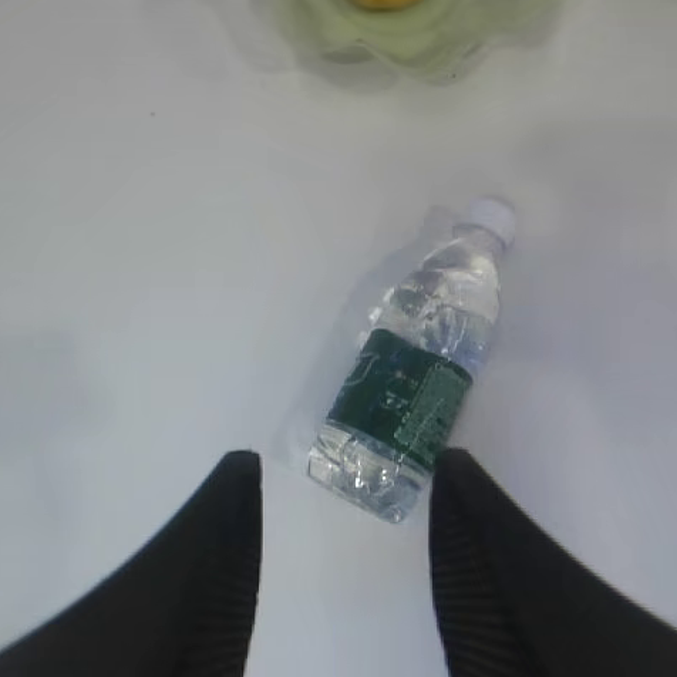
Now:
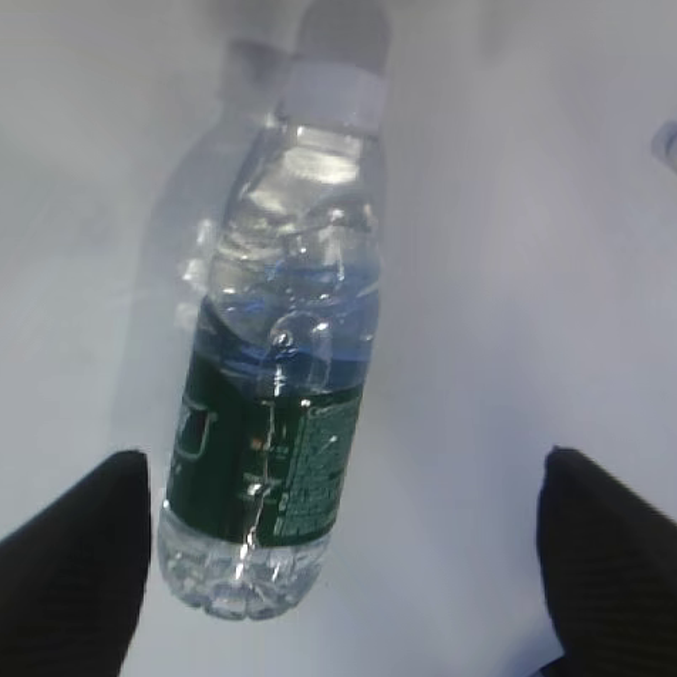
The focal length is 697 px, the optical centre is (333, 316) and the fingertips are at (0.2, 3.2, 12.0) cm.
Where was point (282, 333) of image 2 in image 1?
[431, 321]
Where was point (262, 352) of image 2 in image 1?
[416, 328]
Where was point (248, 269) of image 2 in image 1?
[416, 294]
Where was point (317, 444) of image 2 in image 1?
[435, 391]
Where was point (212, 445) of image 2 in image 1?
[371, 374]
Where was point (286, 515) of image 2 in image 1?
[405, 428]
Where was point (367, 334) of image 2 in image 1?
[482, 345]
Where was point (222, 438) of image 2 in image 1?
[378, 370]
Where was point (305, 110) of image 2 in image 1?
[471, 220]
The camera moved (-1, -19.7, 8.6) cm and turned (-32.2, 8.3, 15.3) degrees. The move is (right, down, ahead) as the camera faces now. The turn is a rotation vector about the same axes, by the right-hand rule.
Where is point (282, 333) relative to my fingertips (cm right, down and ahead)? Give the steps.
Match in image 1: (431, 321)
Lens distortion: small
With the camera's turn undone = (431, 321) rotated by (32.2, -8.3, -15.3) degrees = (274, -127)
Disparity in y = -127 - 333 = -460 px
Pixels from centre = -127 - 316 = -443 px
Depth = (focal length * move down - pixels from centre * move ahead) / disparity = (697 * (-19.7) - (-443) * 8.6) / (-460) = (-13730.9 - (-3809.8)) / (-460) = -9921.1 / (-460) = 21.6 cm
Right of the camera = (x - centre x) * depth / focal length = (282 - 333) * 21.6 / 697 = -1.6 cm
Down from the camera = (y - centre y) * depth / focal length = (333 - 316) * 21.6 / 697 = 0.5 cm
From the fingertips = (right, down, depth) - fingertips = (-1.6, 0.5, 21.6) - (0.2, 3.2, 12.0) = (-1.8, -2.7, 9.6) cm
Is that point where the fingertips would close? no
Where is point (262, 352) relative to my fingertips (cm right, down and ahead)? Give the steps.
Match in image 1: (416, 328)
Lens distortion: small
With the camera's turn undone = (416, 328) rotated by (32.2, -8.3, -15.3) degrees = (259, -113)
Disparity in y = -113 - 352 = -465 px
Pixels from centre = -113 - 316 = -429 px
Depth = (focal length * move down - pixels from centre * move ahead) / disparity = (697 * (-19.7) - (-429) * 8.6) / (-465) = (-13730.9 - (-3689.4)) / (-465) = -10041.5 / (-465) = 21.6 cm
Right of the camera = (x - centre x) * depth / focal length = (262 - 333) * 21.6 / 697 = -2.2 cm
Down from the camera = (y - centre y) * depth / focal length = (352 - 316) * 21.6 / 697 = 1.1 cm
From the fingertips = (right, down, depth) - fingertips = (-2.2, 1.1, 21.6) - (0.2, 3.2, 12.0) = (-2.4, -2.1, 9.6) cm
Is that point where the fingertips would close? no
